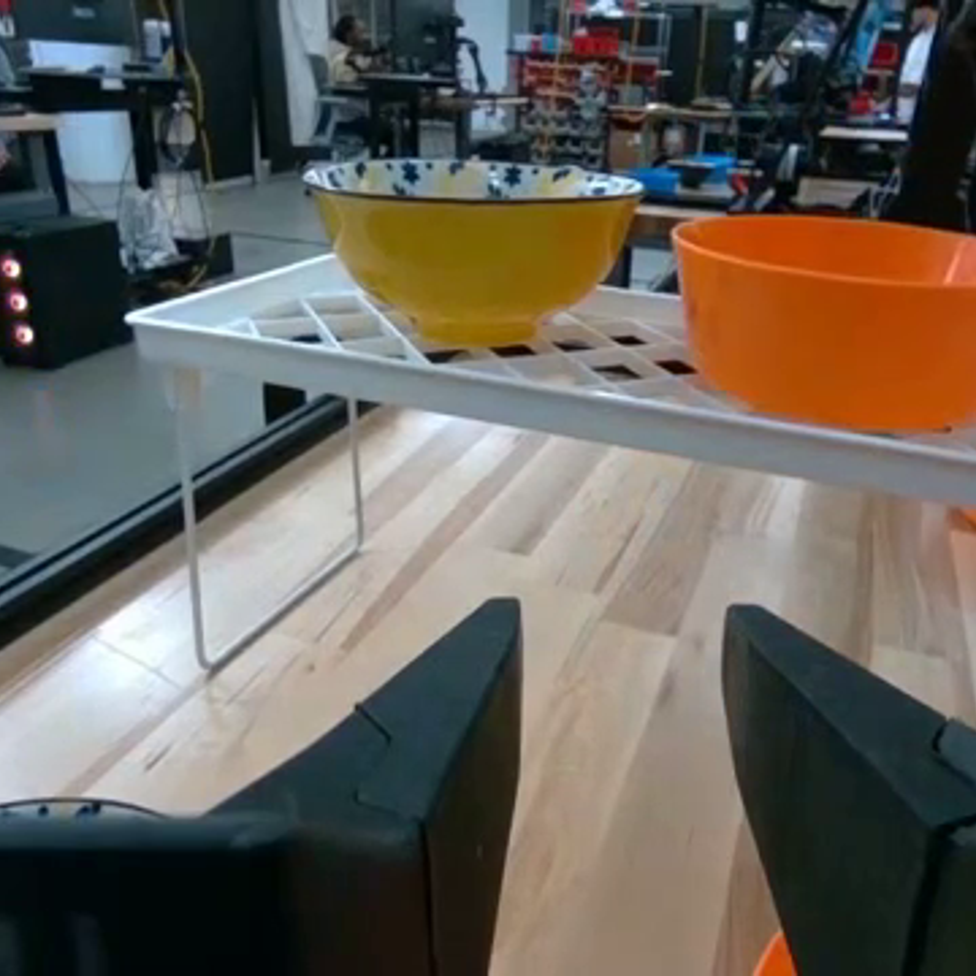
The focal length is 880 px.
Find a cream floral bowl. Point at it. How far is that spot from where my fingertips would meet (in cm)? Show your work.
Where the fingertips would meet: at (641, 650), depth ≈ 11.0 cm
Cream floral bowl: at (473, 245), depth ≈ 27.8 cm
Ahead = object depth - fingertip depth = 27.8 - 11.0 = 16.8 cm
Right of the fingertips ≈ -3.8 cm
Down from the fingertips ≈ -9.9 cm
Total distance = sqrt(ahead^2 + right^2 + down^2) = sqrt(16.8^2 + (-3.8)^2 + (-9.9)^2) = 19.9 cm
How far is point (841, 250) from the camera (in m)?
0.327
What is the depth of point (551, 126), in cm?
353.2
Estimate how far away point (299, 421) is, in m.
0.598
